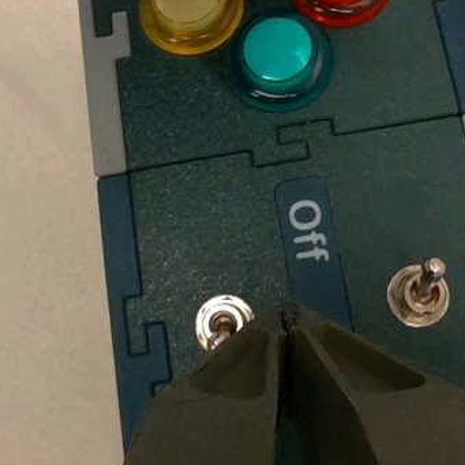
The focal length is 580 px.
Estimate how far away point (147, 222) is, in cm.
17.2
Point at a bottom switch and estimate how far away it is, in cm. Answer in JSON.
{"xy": [221, 321], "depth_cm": 16.3}
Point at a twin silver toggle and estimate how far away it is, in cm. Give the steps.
Location: (420, 292)
Opposite edges: (388, 299), (448, 289)
Size in the image = √((448 - 388)² + (299 - 289)²) = 61 px
Physical size ≈ 1.6 cm
Distance from the camera = focal length × physical size / size in the image = 580 × 1.6 / 61 = 15.2 cm
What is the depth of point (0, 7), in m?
0.29
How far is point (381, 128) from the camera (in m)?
0.17
